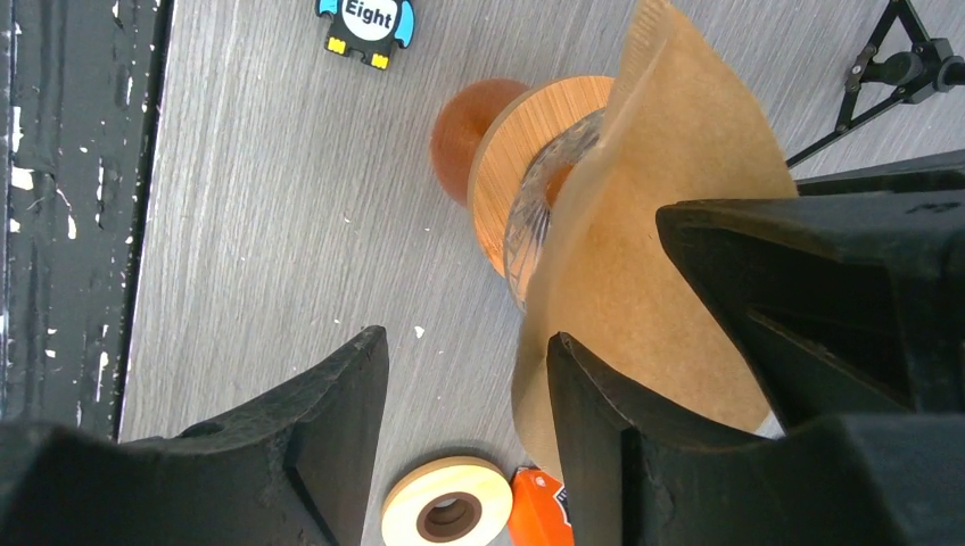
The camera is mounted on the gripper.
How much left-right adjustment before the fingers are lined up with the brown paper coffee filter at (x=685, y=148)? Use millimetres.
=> Estimate: 60 millimetres to the right.
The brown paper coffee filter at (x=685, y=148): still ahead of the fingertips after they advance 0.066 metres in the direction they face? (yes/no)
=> No
